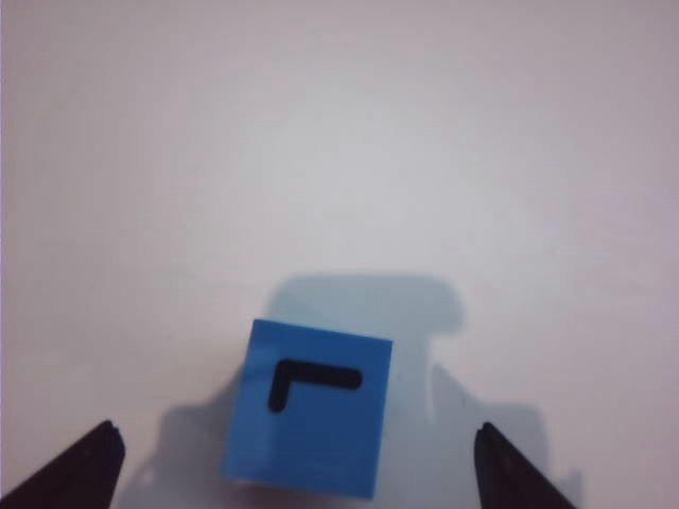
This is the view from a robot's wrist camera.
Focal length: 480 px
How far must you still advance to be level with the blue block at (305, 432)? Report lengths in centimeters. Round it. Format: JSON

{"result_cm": 4}

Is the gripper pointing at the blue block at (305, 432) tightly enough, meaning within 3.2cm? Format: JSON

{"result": false}

